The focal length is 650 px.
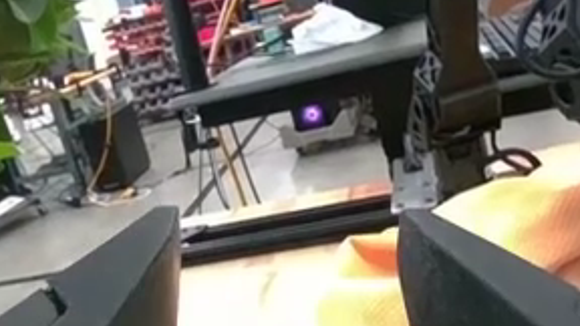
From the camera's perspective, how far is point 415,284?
0.327 ft

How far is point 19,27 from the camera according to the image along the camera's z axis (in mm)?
235

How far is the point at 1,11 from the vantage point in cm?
23.1

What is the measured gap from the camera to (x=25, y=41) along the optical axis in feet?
0.78

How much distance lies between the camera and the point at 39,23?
23.0cm
